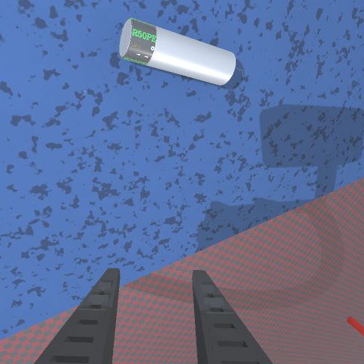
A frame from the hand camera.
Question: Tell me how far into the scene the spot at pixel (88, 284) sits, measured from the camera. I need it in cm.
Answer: 22 centimeters

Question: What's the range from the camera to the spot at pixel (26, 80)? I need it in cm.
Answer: 14 centimeters

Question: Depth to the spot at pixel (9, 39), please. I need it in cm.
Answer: 13 centimeters

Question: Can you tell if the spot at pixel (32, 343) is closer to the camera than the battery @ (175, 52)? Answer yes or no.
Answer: no

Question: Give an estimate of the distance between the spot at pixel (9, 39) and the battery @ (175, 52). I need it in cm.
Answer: 9 centimeters

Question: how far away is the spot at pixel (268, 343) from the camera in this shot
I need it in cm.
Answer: 181 centimeters

